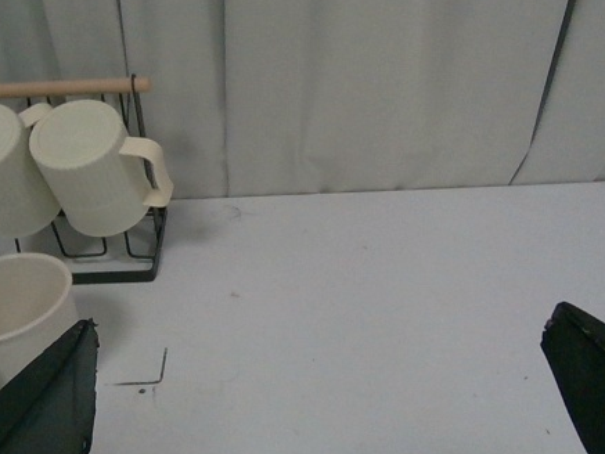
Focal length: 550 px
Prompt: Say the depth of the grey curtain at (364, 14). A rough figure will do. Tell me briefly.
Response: The depth is 20 inches.

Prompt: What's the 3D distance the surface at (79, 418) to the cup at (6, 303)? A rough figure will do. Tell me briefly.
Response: It comes to 15 inches.

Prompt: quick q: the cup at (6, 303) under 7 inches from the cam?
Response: no

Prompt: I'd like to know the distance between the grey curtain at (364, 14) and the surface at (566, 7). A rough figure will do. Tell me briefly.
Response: Looks like 8 inches.

